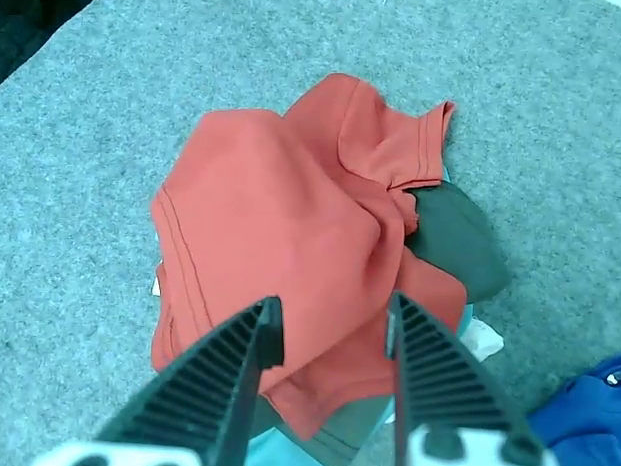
Subtracting the depth of the red shirt at (283, 234) from that of pixel (95, 357) gives 10.4 centimetres.
Measured from the camera, pixel (219, 95) is 36.4 centimetres away.
Looking at pixel (606, 182) and pixel (348, 245), what sits nearer the lens is pixel (348, 245).
Weighing pixel (194, 195) against pixel (173, 98) for camera distance, the nearer is pixel (194, 195).
The direct distance between the red shirt at (283, 234) and pixel (95, 357) works out to 19.2 centimetres.
The camera's distance to pixel (164, 277) comes out to 24.9 centimetres.
